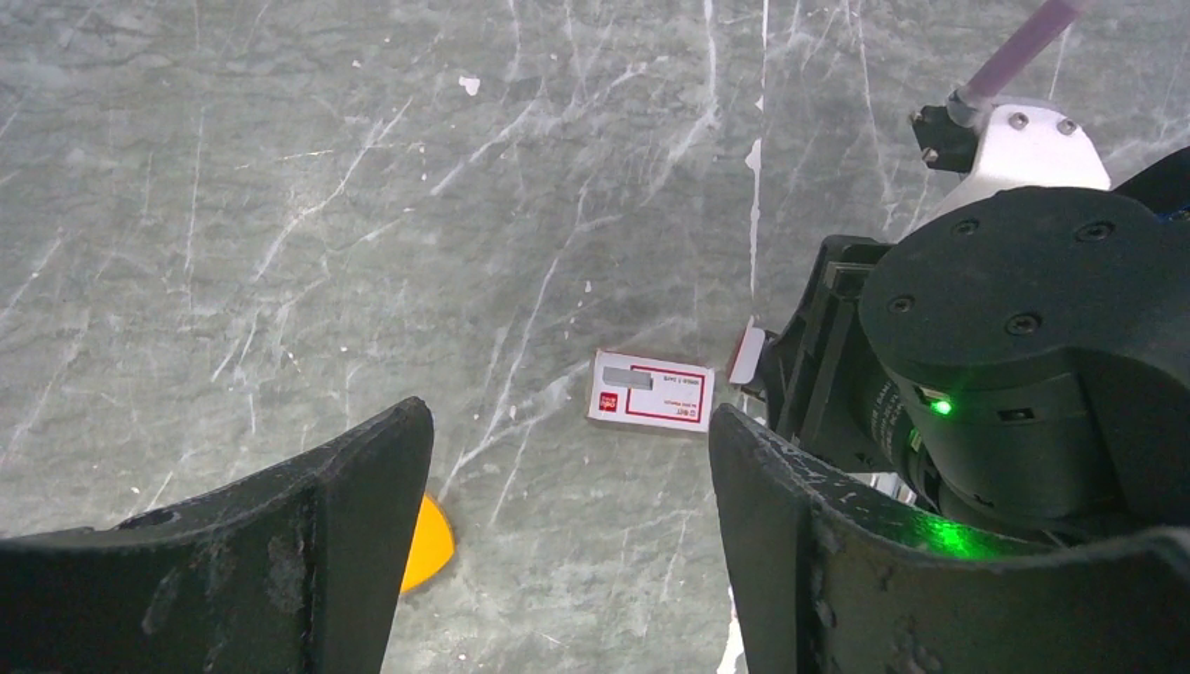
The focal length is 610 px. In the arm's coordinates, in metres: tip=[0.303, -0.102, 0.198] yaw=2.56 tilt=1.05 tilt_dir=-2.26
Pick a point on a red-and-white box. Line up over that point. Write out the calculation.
Red-and-white box: pixel (650, 392)
Where the gripper would land: (514, 423)
Error right in the picture ≈ 0.073 m
Error up in the picture ≈ 0.019 m
Picture right, in the arm's axes = (cos(yaw), sin(yaw)) = (cos(2.56), sin(2.56)) = (-0.836, 0.549)
Picture up, in the arm's axes = (-sin(yaw), cos(yaw)) = (-0.549, -0.836)
Move = error right × picture right + error up × picture up = 0.073 × (-0.836, 0.549) + 0.019 × (-0.549, -0.836) = (-0.071, 0.024) m
New position = tip + move = (0.303, -0.102) + (-0.071, 0.024) = (0.232, -0.078) m
Distance to move = √((-0.071)² + 0.024²) = 0.075 m
Lined up already (within 0.02 m)? 0.075 ≥ 0.02, so no
